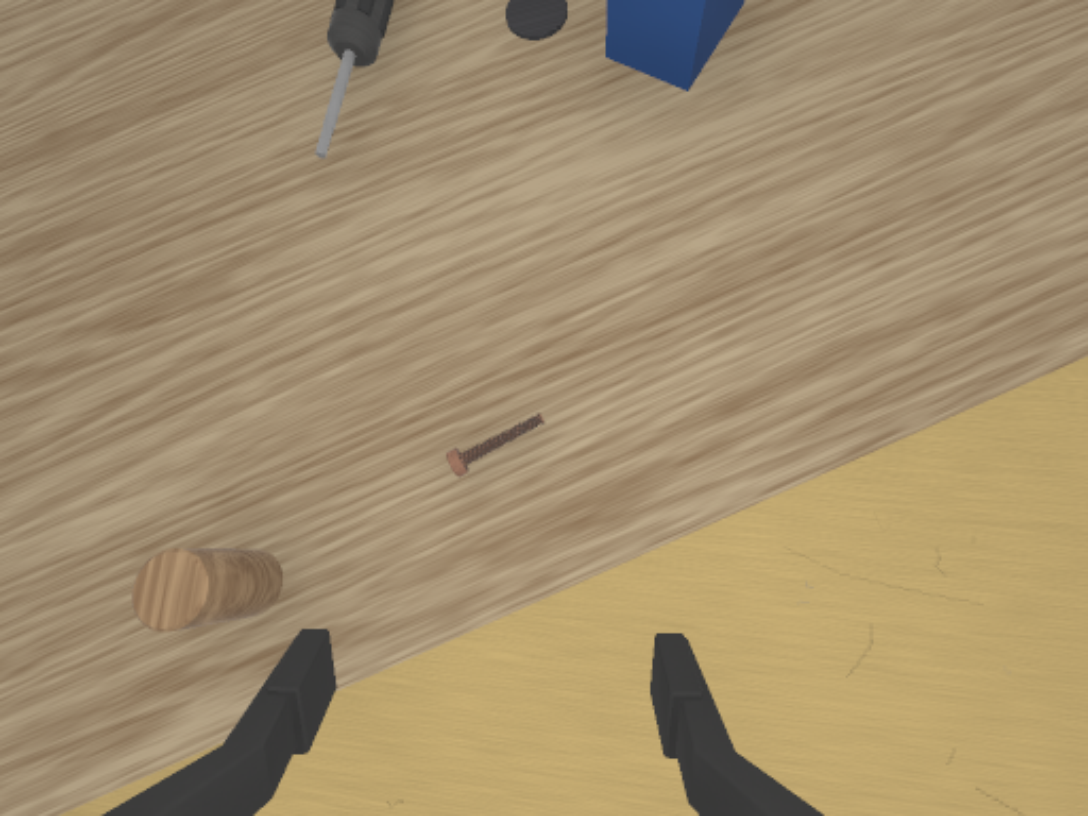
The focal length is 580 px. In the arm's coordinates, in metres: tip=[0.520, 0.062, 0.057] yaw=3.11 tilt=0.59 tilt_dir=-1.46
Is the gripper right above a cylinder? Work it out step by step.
Cylinder: pixel (205, 587)
Where the gripper would land: (511, 642)
Offset right in the image ≈ -0.063 m
Offset up in the image ≈ 0.014 m
Image right, in the arm's axes = (cos(yaw), sin(yaw)) = (cos(3.11), sin(3.11)) = (-1.000, 0.032)
Image up, in the arm's axes = (-sin(yaw), cos(yaw)) = (-0.032, -1.000)
Move = offset right · image right + offset up · image up = -0.063 · (-1.000, 0.032) + 0.014 · (-0.032, -1.000) = (0.063, -0.016) m
Target = tip + move = (0.520, 0.062) + (0.063, -0.016) = (0.583, 0.046) m
Distance to move = √(0.063² + (-0.016)²) = 0.065 m
Lined up (within 0.02 m)? 0.065 ≥ 0.02, so no
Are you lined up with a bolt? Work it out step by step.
Bolt: pixel (489, 445)
Where the gripper would land: (511, 642)
Offset right in the image ≈ -0.006 m
Offset up in the image ≈ 0.051 m
Image right, in the arm's axes = (cos(yaw), sin(yaw)) = (cos(3.11), sin(3.11)) = (-1.000, 0.032)
Image up, in the arm's axes = (-sin(yaw), cos(yaw)) = (-0.032, -1.000)
Move = offset right · image right + offset up · image up = -0.006 · (-1.000, 0.032) + 0.051 · (-0.032, -1.000) = (0.004, -0.051) m
Target = tip + move = (0.520, 0.062) + (0.004, -0.051) = (0.524, 0.011) m
Distance to move = √(0.004² + (-0.051)²) = 0.051 m
Lined up (within 0.02 m)? 0.051 ≥ 0.02, so no
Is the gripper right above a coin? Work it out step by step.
Coin: pixel (536, 18)
Where the gripper would land: (511, 642)
Offset right in the image ≈ 0.005 m
Offset up in the image ≈ 0.197 m
Image right, in the arm's axes = (cos(yaw), sin(yaw)) = (cos(3.11), sin(3.11)) = (-1.000, 0.032)
Image up, in the arm's axes = (-sin(yaw), cos(yaw)) = (-0.032, -1.000)
Move = offset right · image right + offset up · image up = 0.005 · (-1.000, 0.032) + 0.197 · (-0.032, -1.000) = (-0.011, -0.197) m
Target = tip + move = (0.520, 0.062) + (-0.011, -0.197) = (0.509, -0.135) m
Distance to move = √((-0.011)² + (-0.197)²) = 0.197 m
Lined up (within 0.02 m)? 0.197 ≥ 0.02, so no
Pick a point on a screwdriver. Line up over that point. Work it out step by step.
Screwdriver: pixel (355, 47)
Where the gripper would land: (511, 642)
Offset right in the image ≈ -0.053 m
Offset up in the image ≈ 0.180 m
Image right, in the arm's axes = (cos(yaw), sin(yaw)) = (cos(3.11), sin(3.11)) = (-1.000, 0.032)
Image up, in the arm's axes = (-sin(yaw), cos(yaw)) = (-0.032, -1.000)
Move = offset right · image right + offset up · image up = -0.053 · (-1.000, 0.032) + 0.180 · (-0.032, -1.000) = (0.047, -0.182) m
Target = tip + move = (0.520, 0.062) + (0.047, -0.182) = (0.567, -0.120) m
Distance to move = √(0.047² + (-0.182)²) = 0.188 m
Lined up already (within 0.02 m)? 0.188 ≥ 0.02, so no
